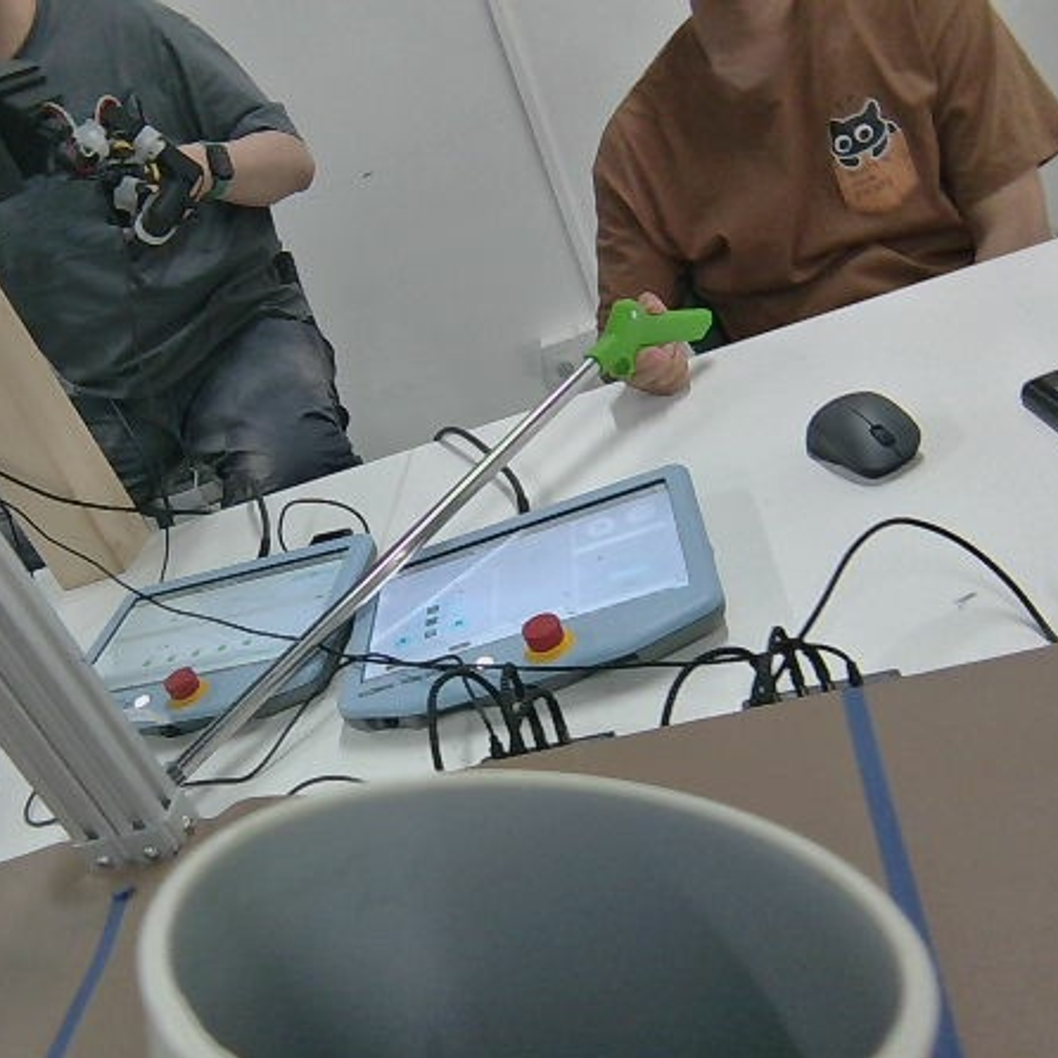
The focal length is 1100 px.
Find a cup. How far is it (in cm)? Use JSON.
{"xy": [485, 954], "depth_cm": 15.7}
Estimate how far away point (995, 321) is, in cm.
96.6
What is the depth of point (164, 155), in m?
1.237
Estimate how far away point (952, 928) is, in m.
0.406
